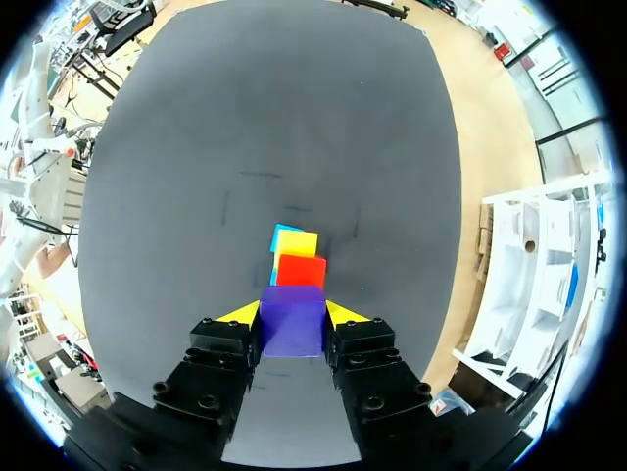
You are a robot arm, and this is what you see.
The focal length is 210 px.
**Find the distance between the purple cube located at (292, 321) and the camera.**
It's about 0.084 m away.

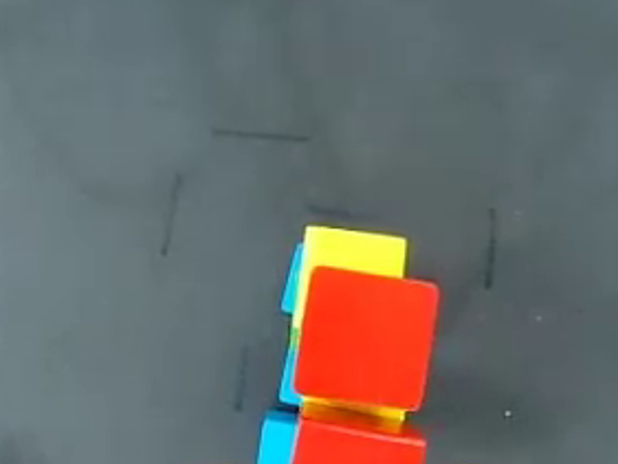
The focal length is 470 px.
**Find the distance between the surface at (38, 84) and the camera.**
It's about 0.253 m away.

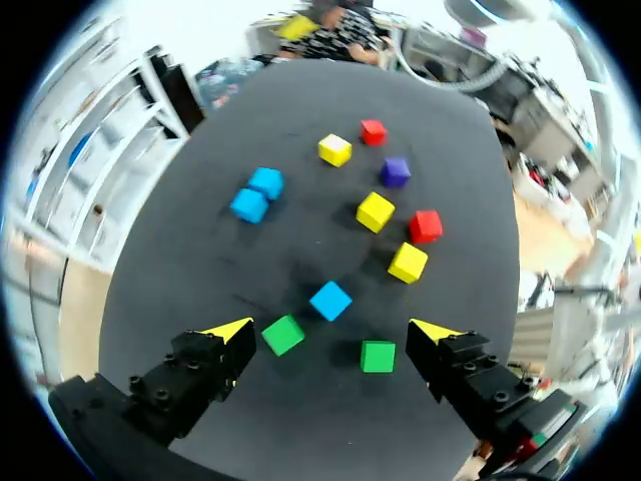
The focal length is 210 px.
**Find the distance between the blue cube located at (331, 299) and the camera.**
It's about 0.201 m away.

